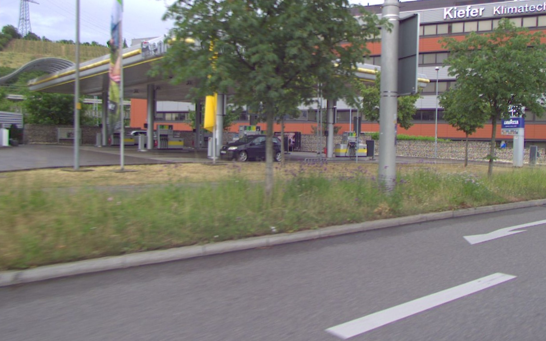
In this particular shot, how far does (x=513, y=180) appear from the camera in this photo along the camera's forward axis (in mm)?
15281

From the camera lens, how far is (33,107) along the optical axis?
4231 centimetres

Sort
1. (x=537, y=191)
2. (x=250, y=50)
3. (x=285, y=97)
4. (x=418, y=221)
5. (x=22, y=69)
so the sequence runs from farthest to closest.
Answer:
1. (x=22, y=69)
2. (x=537, y=191)
3. (x=418, y=221)
4. (x=285, y=97)
5. (x=250, y=50)

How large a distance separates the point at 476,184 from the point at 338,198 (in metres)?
5.19

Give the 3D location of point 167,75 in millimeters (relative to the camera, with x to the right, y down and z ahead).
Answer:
(-2411, -2114, 10110)

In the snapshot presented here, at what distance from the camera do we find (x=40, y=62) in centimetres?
3421

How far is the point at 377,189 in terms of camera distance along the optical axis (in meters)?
10.4

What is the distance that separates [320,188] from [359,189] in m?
0.91

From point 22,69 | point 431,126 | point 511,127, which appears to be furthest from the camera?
point 431,126

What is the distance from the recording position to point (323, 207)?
918 centimetres

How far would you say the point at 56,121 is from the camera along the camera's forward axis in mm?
44309

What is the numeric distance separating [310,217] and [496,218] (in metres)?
4.82

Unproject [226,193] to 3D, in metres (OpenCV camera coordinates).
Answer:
(-0.85, 0.42, 8.30)

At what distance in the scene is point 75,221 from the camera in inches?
251

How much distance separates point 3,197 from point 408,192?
29.0 feet

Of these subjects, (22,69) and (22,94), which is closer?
(22,69)

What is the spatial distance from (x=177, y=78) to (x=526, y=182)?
12.8m

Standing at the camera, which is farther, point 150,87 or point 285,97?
point 150,87

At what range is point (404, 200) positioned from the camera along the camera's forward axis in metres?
11.1

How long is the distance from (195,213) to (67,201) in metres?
2.02

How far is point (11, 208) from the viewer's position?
20.9 ft

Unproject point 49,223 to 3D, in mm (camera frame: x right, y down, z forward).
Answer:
(-3063, 698, 6178)

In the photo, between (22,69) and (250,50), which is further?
(22,69)
